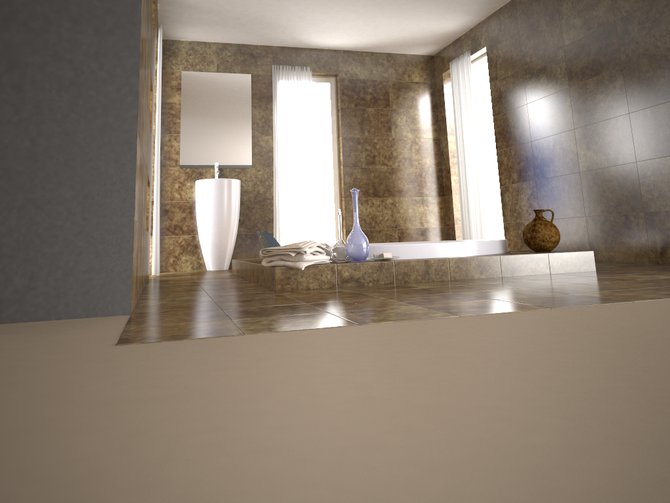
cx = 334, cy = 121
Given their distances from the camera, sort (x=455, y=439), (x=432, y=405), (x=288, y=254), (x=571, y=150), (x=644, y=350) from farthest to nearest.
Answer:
(x=571, y=150)
(x=288, y=254)
(x=644, y=350)
(x=432, y=405)
(x=455, y=439)

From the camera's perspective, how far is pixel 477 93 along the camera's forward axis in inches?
269

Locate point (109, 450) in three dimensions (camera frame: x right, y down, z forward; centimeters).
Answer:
(-28, 41, 71)

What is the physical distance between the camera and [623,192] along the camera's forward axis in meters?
4.16

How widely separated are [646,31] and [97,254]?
3.78 metres

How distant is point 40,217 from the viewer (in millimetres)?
2133

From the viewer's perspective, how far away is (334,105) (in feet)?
22.2

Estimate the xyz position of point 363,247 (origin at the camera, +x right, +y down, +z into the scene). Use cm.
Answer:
(16, 69, 311)

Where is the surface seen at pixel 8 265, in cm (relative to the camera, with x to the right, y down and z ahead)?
(-119, 53, 207)

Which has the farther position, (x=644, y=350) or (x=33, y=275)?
(x=33, y=275)

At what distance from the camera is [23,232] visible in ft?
6.91

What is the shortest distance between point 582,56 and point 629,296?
9.53ft

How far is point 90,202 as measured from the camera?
2192 mm

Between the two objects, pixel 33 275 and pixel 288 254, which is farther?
pixel 288 254

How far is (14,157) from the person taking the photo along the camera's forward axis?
84.7 inches

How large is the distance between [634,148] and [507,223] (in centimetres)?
176

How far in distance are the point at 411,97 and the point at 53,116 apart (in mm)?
5193

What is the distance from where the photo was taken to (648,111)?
13.0 feet

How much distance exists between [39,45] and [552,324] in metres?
2.10

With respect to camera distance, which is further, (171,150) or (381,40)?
(381,40)

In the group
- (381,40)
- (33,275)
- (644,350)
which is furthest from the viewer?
(381,40)

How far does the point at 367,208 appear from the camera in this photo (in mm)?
6517

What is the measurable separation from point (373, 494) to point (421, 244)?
2843 millimetres
